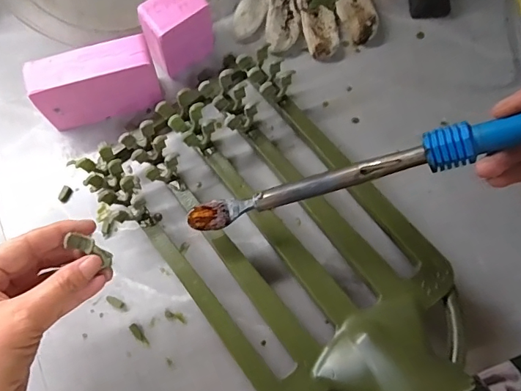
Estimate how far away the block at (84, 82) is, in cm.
41.1
